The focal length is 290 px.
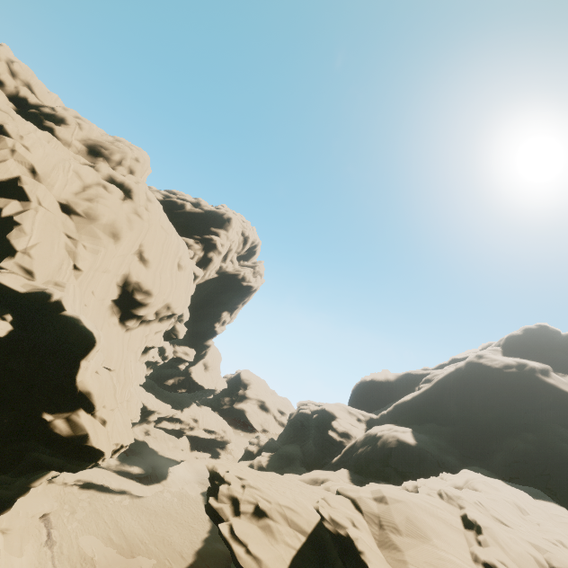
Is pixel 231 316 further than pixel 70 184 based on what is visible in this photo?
Yes

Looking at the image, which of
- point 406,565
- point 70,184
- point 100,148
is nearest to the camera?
point 406,565

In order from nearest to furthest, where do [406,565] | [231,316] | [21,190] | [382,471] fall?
[406,565] < [21,190] < [382,471] < [231,316]

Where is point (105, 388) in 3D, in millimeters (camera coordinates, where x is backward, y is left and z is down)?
(-14671, 9102, 5344)

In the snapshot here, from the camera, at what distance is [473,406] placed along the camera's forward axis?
139 ft

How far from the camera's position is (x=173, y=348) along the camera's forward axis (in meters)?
53.5

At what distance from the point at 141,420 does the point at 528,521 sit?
4877 cm

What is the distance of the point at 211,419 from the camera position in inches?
2596

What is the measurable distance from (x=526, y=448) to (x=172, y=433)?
5722cm

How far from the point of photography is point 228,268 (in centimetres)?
5557

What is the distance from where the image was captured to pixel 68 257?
1739cm

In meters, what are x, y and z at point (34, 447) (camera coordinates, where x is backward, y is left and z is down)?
(-12.58, 10.91, 7.13)

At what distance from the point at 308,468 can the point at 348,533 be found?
38731mm

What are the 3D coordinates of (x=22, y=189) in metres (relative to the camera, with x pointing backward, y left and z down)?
(-18.44, 16.69, -6.05)

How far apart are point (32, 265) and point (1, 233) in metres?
3.23

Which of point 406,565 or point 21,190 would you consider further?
point 21,190

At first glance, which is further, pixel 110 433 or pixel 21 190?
pixel 21 190

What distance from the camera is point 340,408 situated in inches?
2054

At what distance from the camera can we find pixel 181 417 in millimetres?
56996

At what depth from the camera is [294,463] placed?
47.2m

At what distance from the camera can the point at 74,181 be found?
915 inches

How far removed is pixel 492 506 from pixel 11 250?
3183 cm

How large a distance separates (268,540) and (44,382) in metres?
13.9
